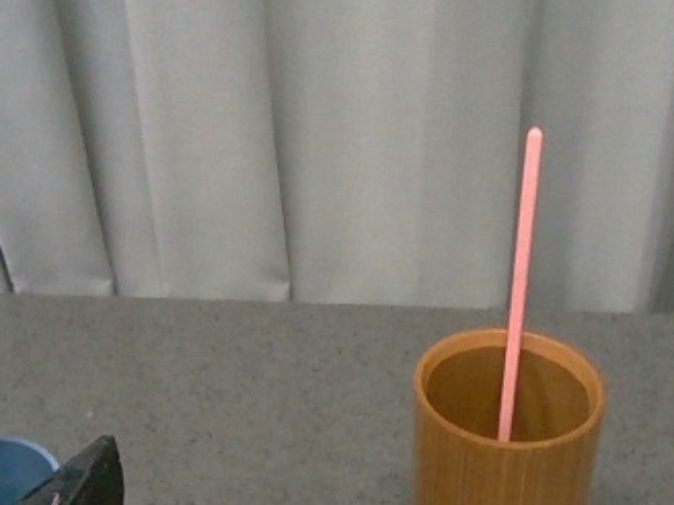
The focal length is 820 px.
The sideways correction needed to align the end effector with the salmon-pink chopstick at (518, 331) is 58 mm right.
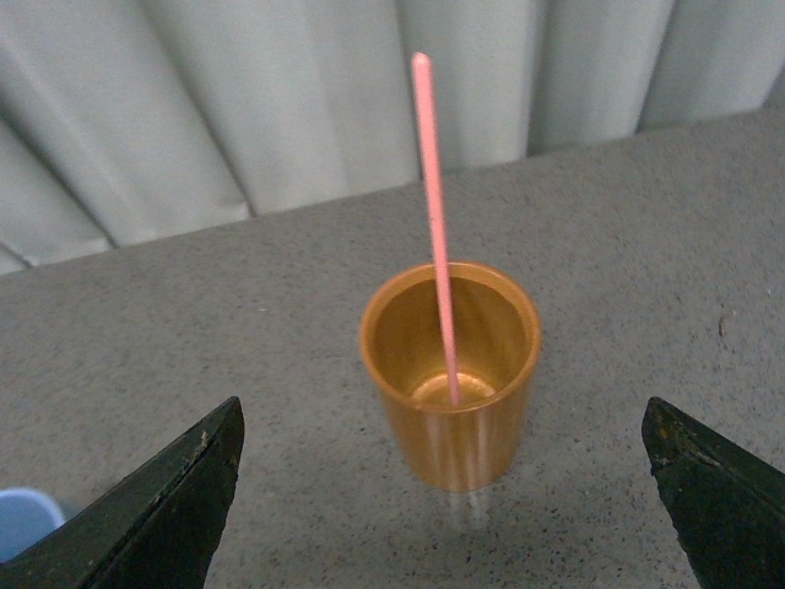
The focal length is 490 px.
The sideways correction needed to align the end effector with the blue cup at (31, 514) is 183 mm left.
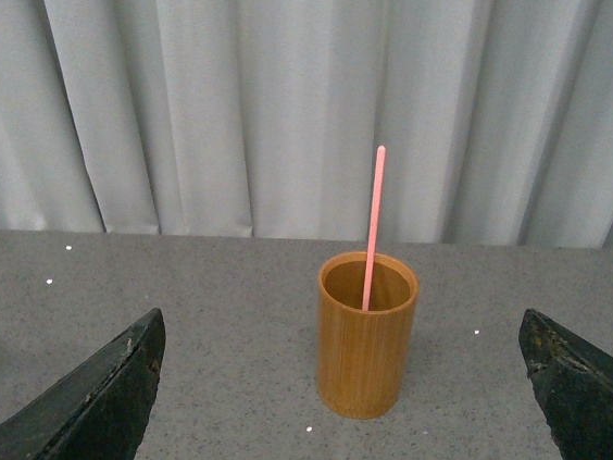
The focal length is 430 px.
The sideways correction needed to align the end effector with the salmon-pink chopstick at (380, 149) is 64 mm right.
